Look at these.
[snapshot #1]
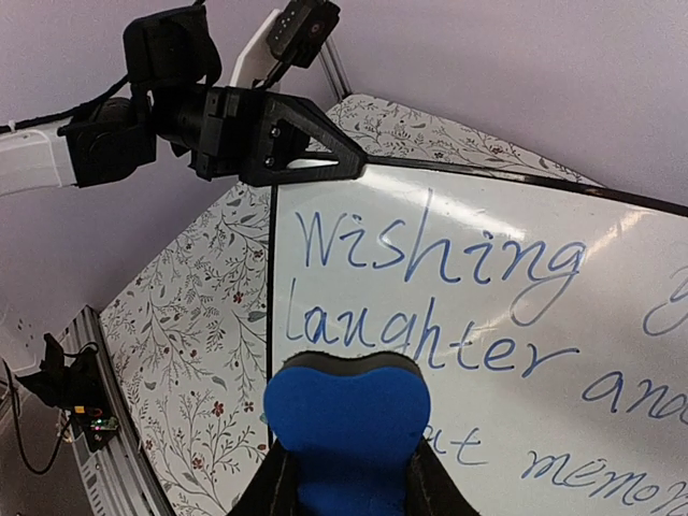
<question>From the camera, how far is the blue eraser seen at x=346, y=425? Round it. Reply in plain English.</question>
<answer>Roughly 8 cm.</answer>
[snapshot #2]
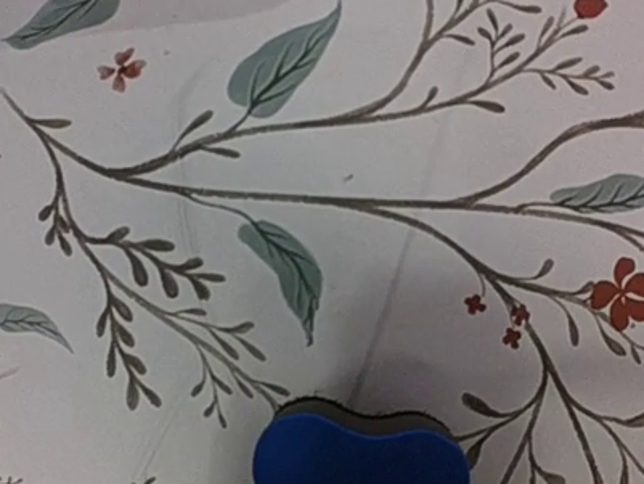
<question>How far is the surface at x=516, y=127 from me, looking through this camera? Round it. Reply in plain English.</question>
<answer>The surface at x=516, y=127 sits about 11 cm away.</answer>
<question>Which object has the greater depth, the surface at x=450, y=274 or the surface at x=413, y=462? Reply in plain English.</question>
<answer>That would be the surface at x=450, y=274.</answer>
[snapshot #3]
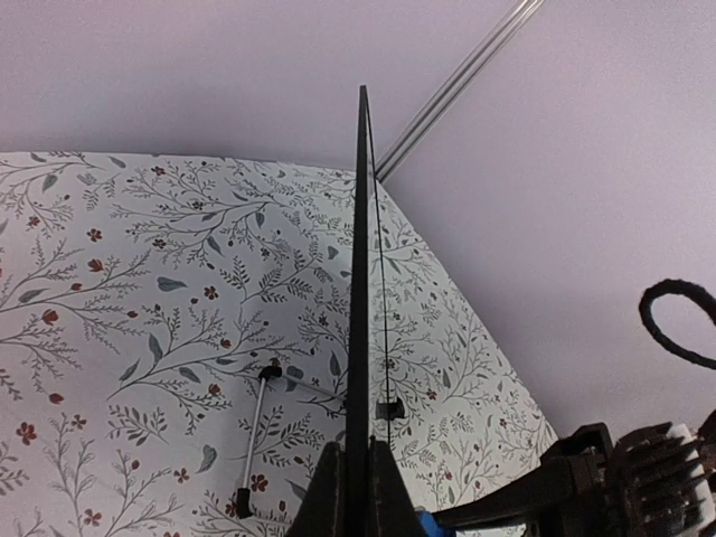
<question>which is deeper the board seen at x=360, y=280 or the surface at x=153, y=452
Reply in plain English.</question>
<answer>The surface at x=153, y=452 is the more distant one.</answer>
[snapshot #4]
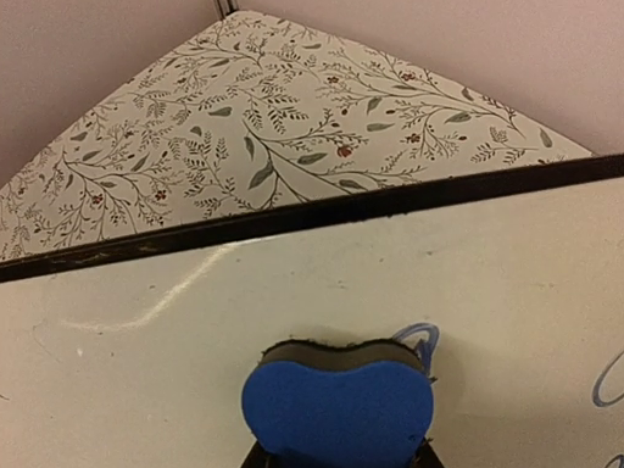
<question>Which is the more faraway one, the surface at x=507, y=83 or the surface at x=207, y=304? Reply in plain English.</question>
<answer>The farther one is the surface at x=507, y=83.</answer>
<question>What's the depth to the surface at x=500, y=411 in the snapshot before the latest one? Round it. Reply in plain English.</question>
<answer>About 56 cm from the camera.</answer>
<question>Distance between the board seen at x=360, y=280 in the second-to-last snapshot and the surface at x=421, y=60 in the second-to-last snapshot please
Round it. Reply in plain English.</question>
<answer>~64 cm</answer>
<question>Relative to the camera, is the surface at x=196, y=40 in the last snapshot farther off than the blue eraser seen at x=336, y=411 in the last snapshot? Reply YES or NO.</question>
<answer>YES</answer>
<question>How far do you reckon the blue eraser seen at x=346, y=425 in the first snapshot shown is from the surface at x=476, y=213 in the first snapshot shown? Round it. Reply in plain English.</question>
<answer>It comes to 16 cm.</answer>
